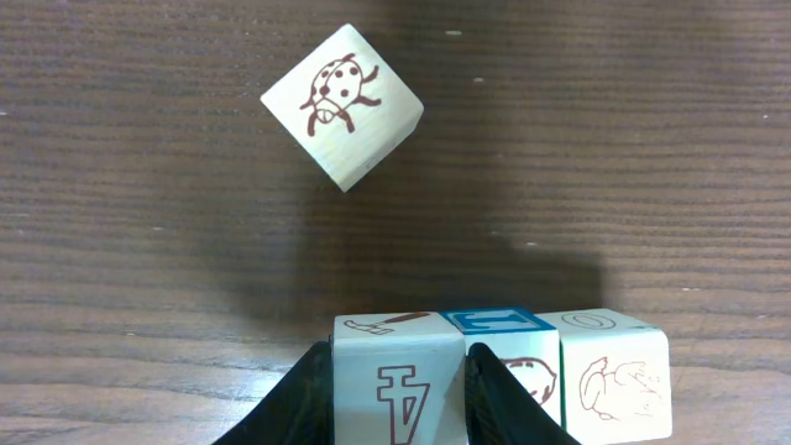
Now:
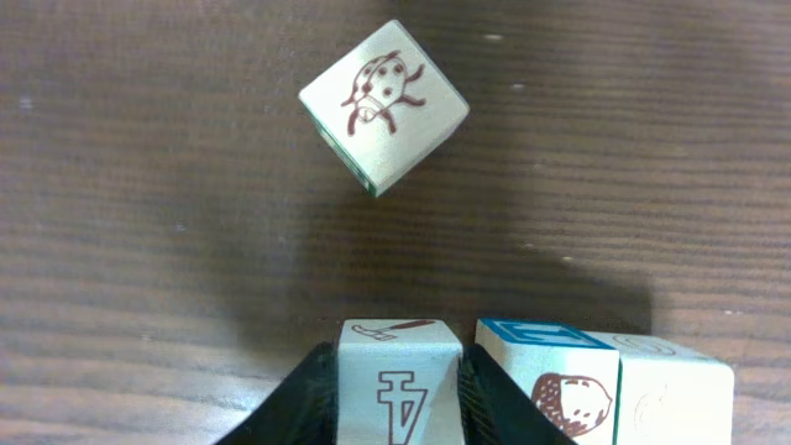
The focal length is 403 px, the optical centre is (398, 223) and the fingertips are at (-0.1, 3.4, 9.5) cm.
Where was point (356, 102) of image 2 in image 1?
[314, 104]
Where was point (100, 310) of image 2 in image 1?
[84, 310]
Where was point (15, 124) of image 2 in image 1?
out of view
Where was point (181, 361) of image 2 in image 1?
[164, 355]
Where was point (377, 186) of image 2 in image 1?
[339, 183]
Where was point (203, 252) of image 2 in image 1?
[181, 251]
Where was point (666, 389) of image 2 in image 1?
[606, 362]
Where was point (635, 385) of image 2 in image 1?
[577, 361]
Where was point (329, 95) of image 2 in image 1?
[288, 99]
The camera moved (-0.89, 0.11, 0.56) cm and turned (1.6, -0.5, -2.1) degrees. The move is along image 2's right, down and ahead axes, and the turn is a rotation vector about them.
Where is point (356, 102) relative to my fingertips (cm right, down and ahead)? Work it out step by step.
Same point in image 1: (314, 104)
Lens distortion: small
With the camera's turn undone = (314, 104) rotated by (-1.6, 0.5, 2.1) degrees = (322, 113)
Shift in x = 322 - 356 = -34 px
Pixels from centre = 322 - 398 = -76 px
Depth = (focal length * move right - pixels from centre * move ahead) / shift = (403 * (-0.89) - (-76) * 0.56) / (-34) = (-358.67 - (-42.56)) / (-34) = -316.11 / (-34) = 9.3 cm
Right of the camera = (x - centre x) * depth / focal length = (356 - 398) * 9.3 / 403 = -1.0 cm
Down from the camera = (y - centre y) * depth / focal length = (102 - 223) * 9.3 / 403 = -2.8 cm
From the fingertips = (right, down, depth) - fingertips = (-1.0, -2.8, 9.3) - (-0.1, 3.4, 9.5) = (-0.9, -6.2, -0.2) cm
Would the fingertips close on that exact spot? no
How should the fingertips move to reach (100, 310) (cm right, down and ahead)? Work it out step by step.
Same point in image 1: (84, 310)
Lens distortion: small, but the shift is too small to rely on once the turn is undone
Estimated depth ≈ 11.9 cm
Right of the camera = (x - centre x) * depth / focal length = (100 - 398) * 11.9 / 403 = -8.8 cm
Down from the camera = (y - centre y) * depth / focal length = (310 - 223) * 11.9 / 403 = 2.6 cm
From the fingertips = (right, down, depth) - fingertips = (-8.8, 2.6, 11.9) - (-0.1, 3.4, 9.5) = (-8.7, -0.8, 2.4) cm
Would the fingertips close on that exact spot? no
